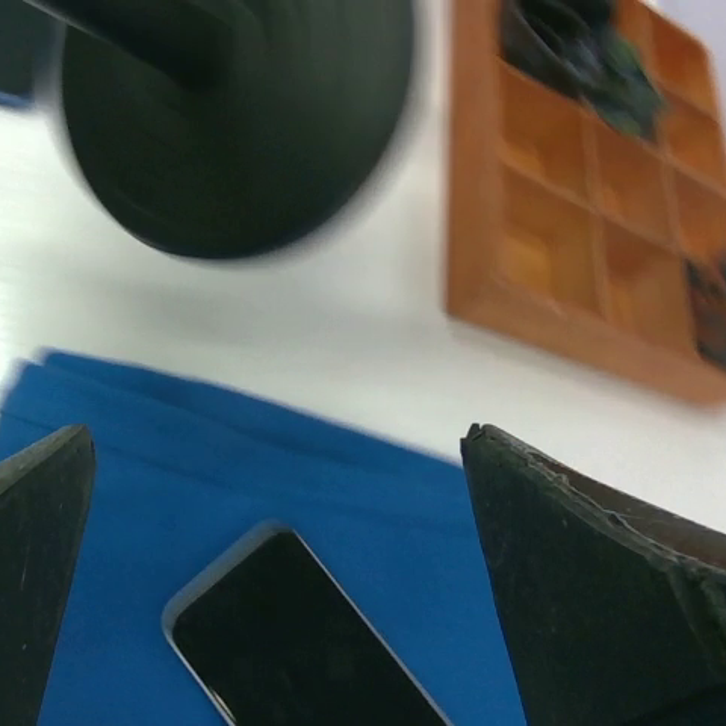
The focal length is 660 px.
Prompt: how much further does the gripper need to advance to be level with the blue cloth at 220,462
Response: 6.5 centimeters

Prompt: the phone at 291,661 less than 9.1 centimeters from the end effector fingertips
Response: No

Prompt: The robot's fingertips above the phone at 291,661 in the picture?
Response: Yes

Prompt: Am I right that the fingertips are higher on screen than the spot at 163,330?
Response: No

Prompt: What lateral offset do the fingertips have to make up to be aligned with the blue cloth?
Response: Left by 2.7 centimeters

